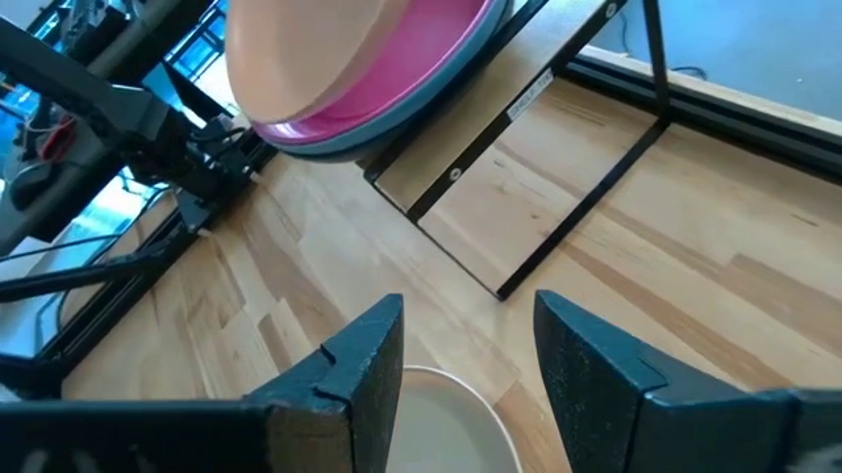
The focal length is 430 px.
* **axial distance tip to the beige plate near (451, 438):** 6 in.
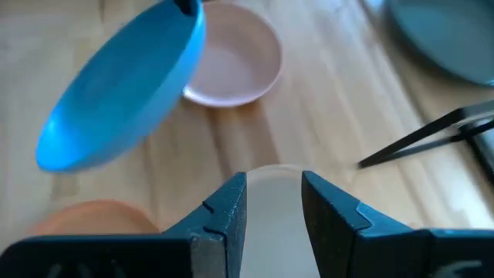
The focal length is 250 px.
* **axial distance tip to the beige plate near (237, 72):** 13 in.
